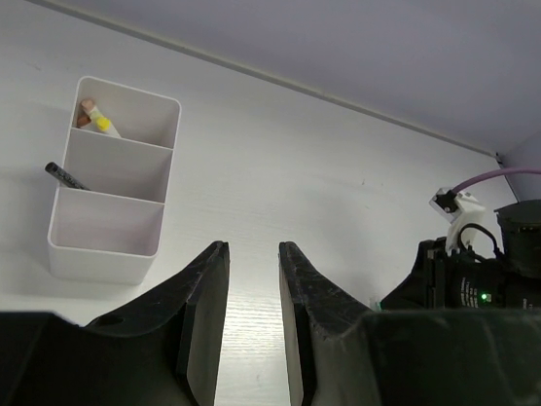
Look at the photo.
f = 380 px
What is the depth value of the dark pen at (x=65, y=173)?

Maybe 33.6 centimetres.

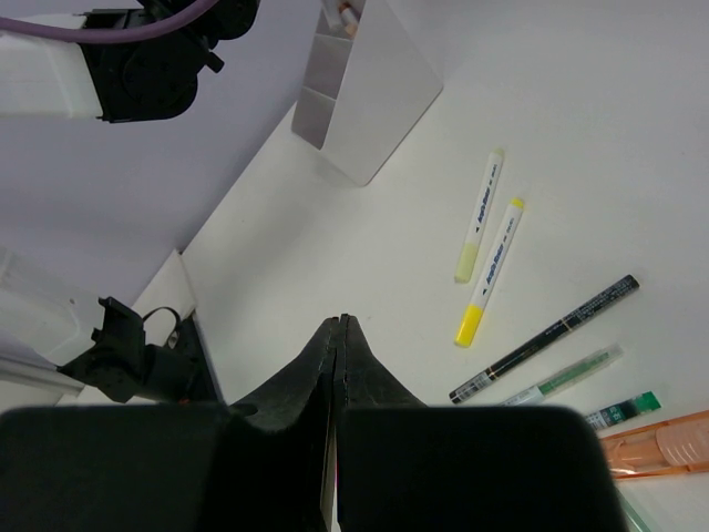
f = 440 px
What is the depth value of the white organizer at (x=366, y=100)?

Maybe 42.8 centimetres.

